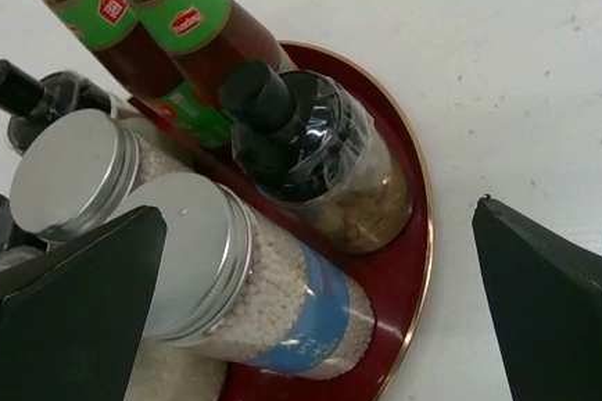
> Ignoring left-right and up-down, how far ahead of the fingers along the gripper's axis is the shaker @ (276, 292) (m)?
roughly 0.007 meters
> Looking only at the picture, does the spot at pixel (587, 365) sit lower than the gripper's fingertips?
yes
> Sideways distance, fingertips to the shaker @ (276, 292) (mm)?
left: 17 millimeters
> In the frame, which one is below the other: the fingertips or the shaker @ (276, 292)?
the shaker @ (276, 292)
